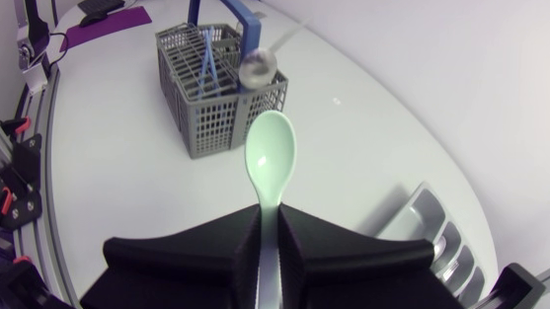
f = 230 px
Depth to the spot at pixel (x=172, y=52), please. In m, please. 0.287 meters
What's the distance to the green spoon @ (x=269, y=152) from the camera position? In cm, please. 10.8 centimeters
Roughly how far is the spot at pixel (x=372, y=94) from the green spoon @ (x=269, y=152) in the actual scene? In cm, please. 59.5 centimeters
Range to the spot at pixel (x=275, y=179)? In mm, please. 105 millimeters
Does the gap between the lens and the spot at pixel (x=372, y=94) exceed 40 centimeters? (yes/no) yes
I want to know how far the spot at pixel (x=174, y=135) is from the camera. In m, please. 0.347 meters
